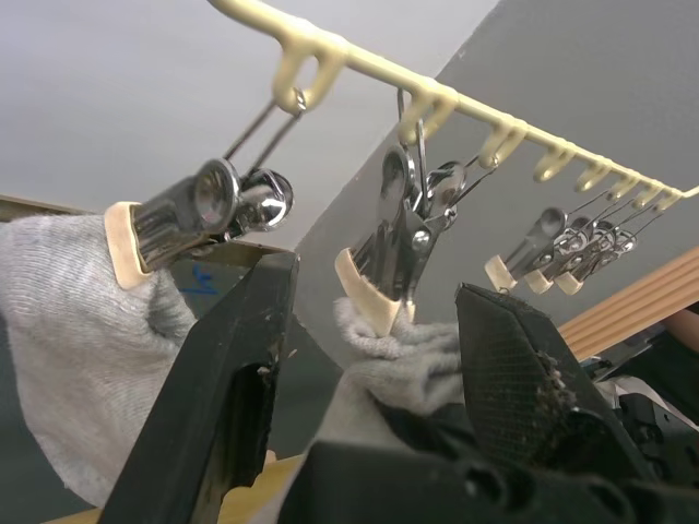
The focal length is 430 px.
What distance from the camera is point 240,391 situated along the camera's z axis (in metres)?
0.066

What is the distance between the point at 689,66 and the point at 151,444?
0.879m

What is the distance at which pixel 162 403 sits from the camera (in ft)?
0.208

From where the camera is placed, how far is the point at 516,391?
7.5 centimetres

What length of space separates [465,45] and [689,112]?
16.72 inches

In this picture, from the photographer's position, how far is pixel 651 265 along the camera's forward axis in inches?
32.08

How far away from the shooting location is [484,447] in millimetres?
82

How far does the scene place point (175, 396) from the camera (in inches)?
2.48

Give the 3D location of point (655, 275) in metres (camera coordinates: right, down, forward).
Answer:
(0.585, 0.022, 0.810)

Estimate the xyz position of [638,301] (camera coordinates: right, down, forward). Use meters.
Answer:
(0.569, 0.074, 0.836)

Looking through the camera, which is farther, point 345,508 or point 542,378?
point 542,378

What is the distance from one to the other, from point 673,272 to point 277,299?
0.939 meters

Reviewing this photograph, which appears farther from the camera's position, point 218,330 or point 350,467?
point 218,330

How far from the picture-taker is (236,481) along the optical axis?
72mm

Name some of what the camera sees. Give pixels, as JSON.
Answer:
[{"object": "clip", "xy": [376, 280]}]

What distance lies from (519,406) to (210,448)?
0.051 m

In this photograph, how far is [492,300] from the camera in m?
0.093
